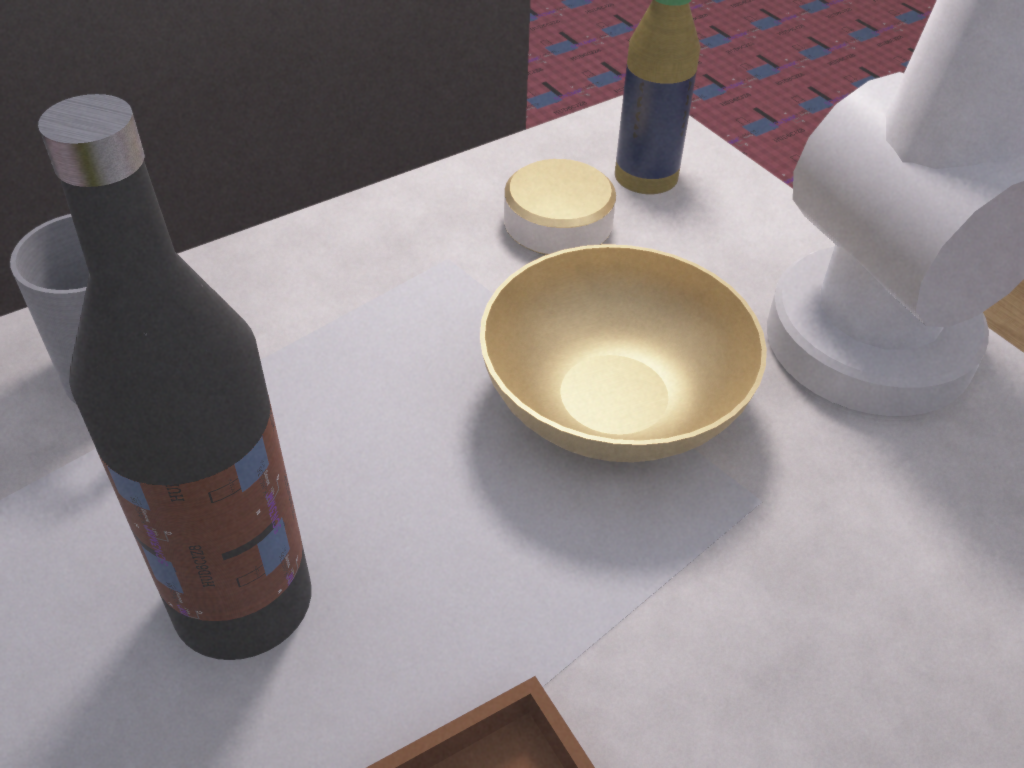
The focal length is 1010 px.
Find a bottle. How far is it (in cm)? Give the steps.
Pixel: (175, 401)
Endpoints: (80, 412), (254, 337)
Size in the image = √((254 − 80)² + (412 − 337)²) = 189 px
Actual size ≈ 7.4 cm
Distance from the camera = focal length × actual size ÷ size in the image = 1010 × 7.4 ÷ 189 = 39.5 cm
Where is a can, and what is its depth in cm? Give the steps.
Pixel: (558, 206)
Endpoints: (504, 207), (614, 207)
Size in the image = 614 − 504 = 110 px
Actual size ≈ 8.2 cm
Distance from the camera = focal length × actual size ÷ size in the image = 1010 × 8.2 ÷ 110 = 75.3 cm
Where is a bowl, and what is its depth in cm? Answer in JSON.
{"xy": [622, 351], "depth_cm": 68.8}
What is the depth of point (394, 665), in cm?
53.1
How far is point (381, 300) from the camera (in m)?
0.725
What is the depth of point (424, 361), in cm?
68.4
